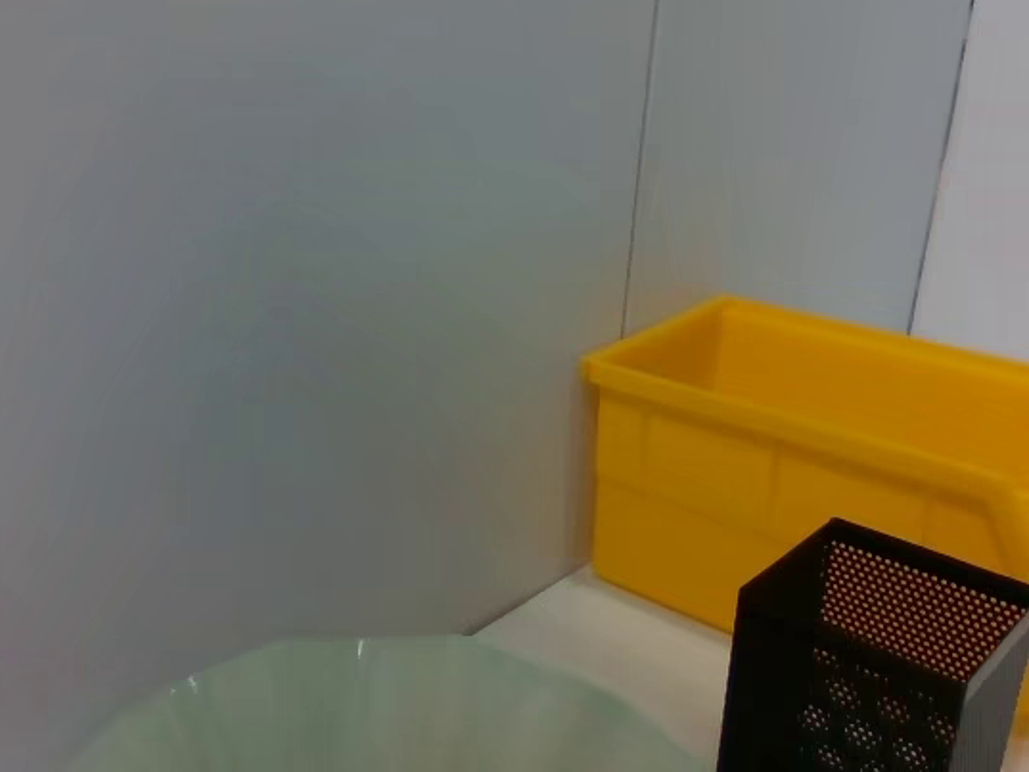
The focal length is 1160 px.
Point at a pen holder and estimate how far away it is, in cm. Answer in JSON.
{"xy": [867, 682], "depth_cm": 35.0}
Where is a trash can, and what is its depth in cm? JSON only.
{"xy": [800, 470], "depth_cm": 48.5}
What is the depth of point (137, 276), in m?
0.351
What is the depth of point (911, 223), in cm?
81.8
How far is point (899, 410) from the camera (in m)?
0.576
